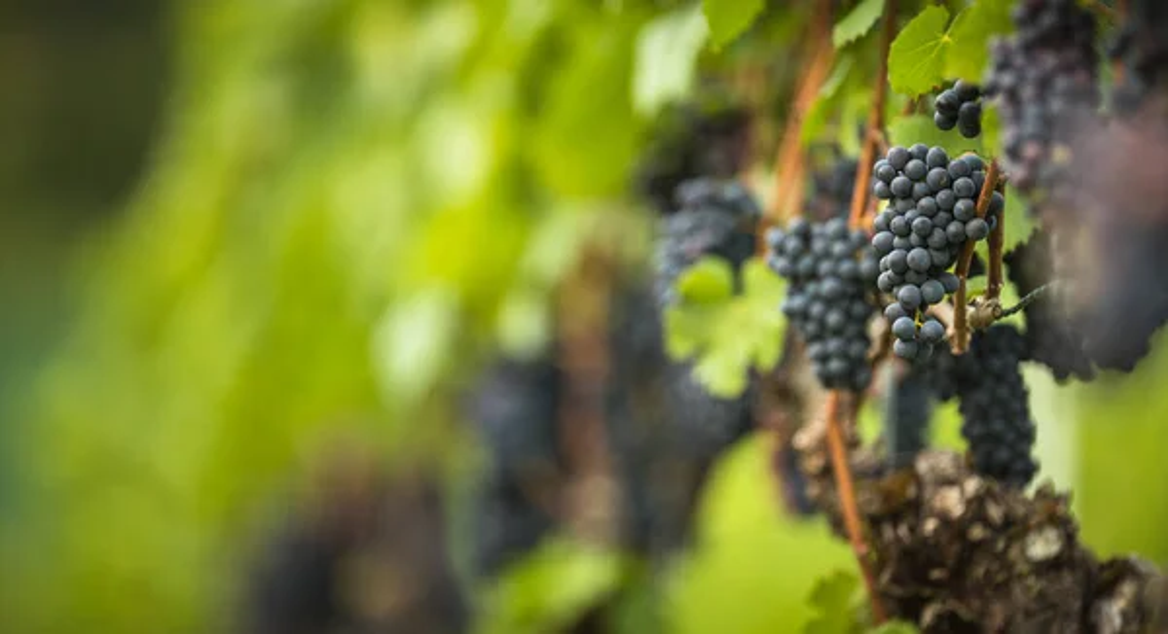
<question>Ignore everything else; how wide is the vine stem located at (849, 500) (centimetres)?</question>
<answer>1.0 centimetres</answer>
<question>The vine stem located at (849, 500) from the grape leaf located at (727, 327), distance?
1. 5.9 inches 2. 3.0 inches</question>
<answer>1</answer>
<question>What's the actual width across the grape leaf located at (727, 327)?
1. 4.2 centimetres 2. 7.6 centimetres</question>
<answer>2</answer>
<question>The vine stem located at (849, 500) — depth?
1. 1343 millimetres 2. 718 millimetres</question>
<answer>1</answer>
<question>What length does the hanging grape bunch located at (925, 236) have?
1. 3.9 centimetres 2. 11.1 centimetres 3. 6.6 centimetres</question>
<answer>2</answer>
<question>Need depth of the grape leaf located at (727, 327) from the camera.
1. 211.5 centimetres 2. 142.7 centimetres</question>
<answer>2</answer>
